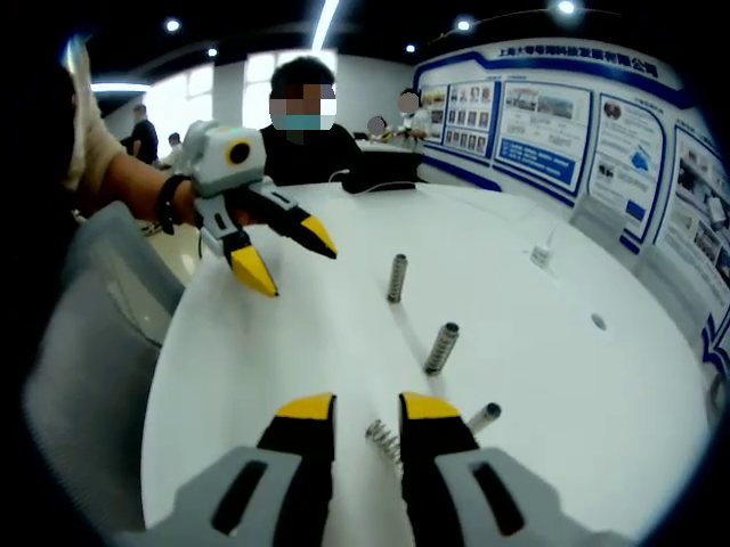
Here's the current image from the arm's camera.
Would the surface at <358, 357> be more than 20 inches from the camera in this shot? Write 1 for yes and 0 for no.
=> 0
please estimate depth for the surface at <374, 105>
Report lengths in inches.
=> 142.0 inches.
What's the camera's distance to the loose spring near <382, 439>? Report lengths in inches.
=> 5.4 inches.
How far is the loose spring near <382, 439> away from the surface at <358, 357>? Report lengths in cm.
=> 8.0 centimeters.
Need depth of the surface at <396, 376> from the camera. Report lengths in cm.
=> 19.0 centimeters.
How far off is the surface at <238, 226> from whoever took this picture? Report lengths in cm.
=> 19.0 centimeters.
